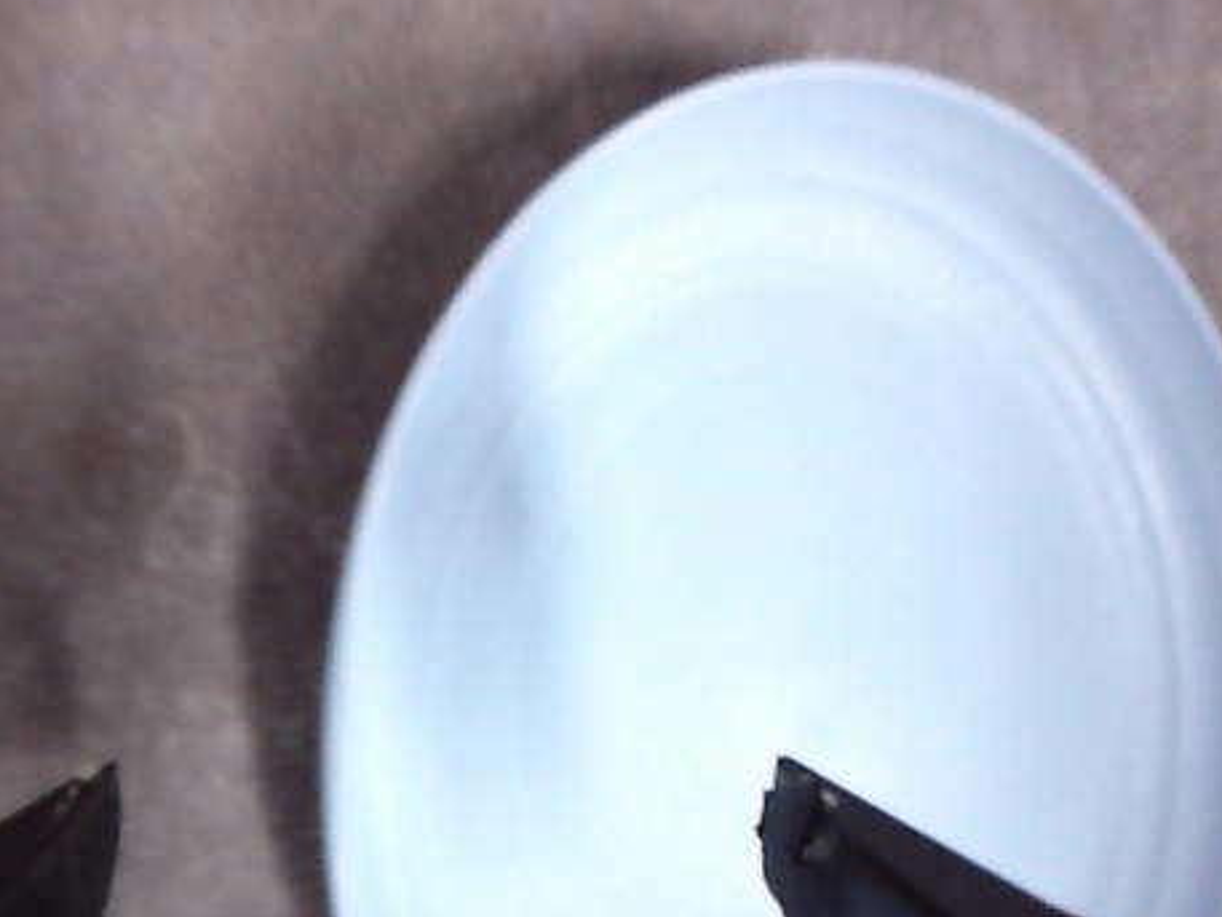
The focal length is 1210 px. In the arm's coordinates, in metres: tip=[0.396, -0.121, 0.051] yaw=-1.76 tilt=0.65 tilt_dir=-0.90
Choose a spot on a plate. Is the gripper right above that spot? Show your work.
Plate: at (824, 437)
Spot straight below the gripper: (341, 787)
Gap right in the picture ≈ 0.092 m
Gap up in the picture ≈ 0.056 m
Picture right, in the arm's axes = (cos(yaw), sin(yaw)) = (cos(-1.76), sin(-1.76)) = (-0.188, -0.982)
Picture up, in the arm's axes = (-sin(yaw), cos(yaw)) = (0.982, -0.188)
Move = gap right · picture right + gap up · picture up = 0.092 · (-0.188, -0.982) + 0.056 · (0.982, -0.188) = (0.038, -0.101) m
Goal = tip + move = (0.396, -0.121) + (0.038, -0.101) = (0.434, -0.222) m
Distance to move = √(0.038² + (-0.101)²) = 0.108 m
Lined up (within 0.02 m)? 0.108 ≥ 0.02, so no
